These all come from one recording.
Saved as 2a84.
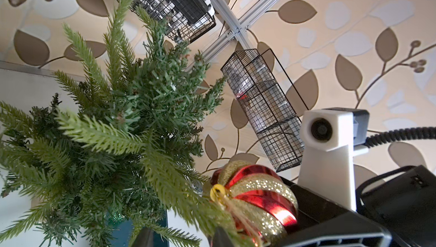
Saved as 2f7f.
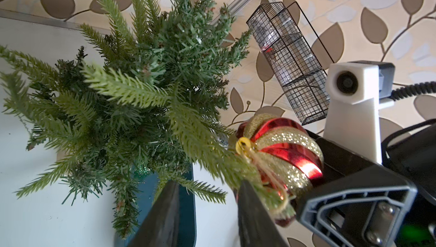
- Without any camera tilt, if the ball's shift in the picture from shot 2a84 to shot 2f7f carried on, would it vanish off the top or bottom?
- top
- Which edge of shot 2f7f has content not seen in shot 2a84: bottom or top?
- bottom
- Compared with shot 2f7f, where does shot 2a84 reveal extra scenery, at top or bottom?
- top
